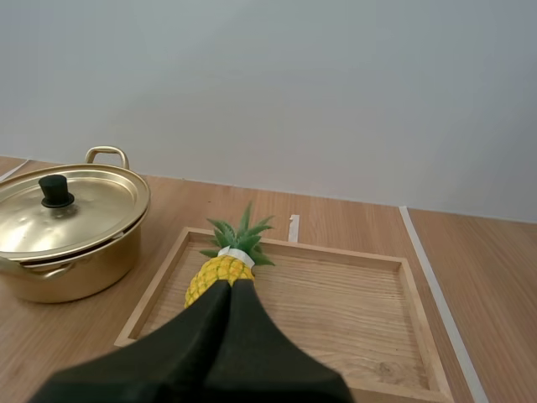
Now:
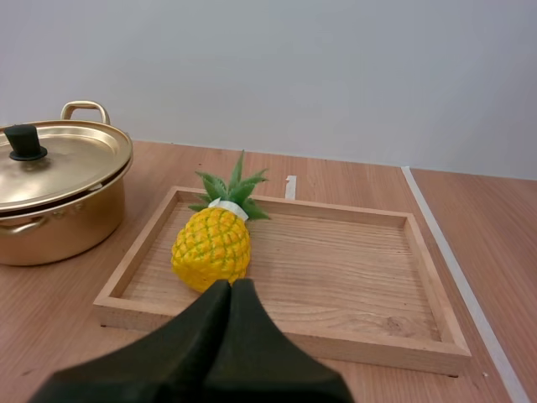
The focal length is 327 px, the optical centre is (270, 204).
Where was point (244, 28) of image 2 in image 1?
[254, 81]
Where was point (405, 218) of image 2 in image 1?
[400, 263]
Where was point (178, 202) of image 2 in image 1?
[189, 242]
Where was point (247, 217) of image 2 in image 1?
[253, 263]
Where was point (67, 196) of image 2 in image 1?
[94, 244]
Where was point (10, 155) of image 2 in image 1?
[42, 202]
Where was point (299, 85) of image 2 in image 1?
[303, 131]
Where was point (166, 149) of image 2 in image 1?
[178, 186]
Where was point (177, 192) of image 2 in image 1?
[189, 233]
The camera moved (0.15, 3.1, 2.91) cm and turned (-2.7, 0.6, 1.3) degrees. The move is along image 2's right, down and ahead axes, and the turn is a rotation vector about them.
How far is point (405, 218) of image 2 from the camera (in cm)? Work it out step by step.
In image 1: (400, 263)
Lens distortion: small
Corrected for the turn = (400, 263) rotated by (2.7, -0.6, -1.3) degrees = (396, 244)
Disparity in y = 244 - 218 = 26 px
Pixels from centre = 244 - 204 = 40 px
Depth = (focal length * move down - pixels from centre * move ahead) / disparity = (327 * 3.1 - 40 * 2.91) / 26 = (1013.7 - 116.4) / 26 = 897.3 / 26 = 34.5 cm
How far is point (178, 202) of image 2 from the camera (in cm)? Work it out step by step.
In image 1: (189, 242)
Lens distortion: small
Corrected for the turn = (189, 242) rotated by (2.7, -0.6, -1.3) degrees = (186, 228)
Disparity in y = 228 - 202 = 26 px
Pixels from centre = 228 - 204 = 24 px
Depth = (focal length * move down - pixels from centre * move ahead) / disparity = (327 * 3.1 - 24 * 2.91) / 26 = (1013.7 - 69.84) / 26 = 943.86 / 26 = 36.3 cm
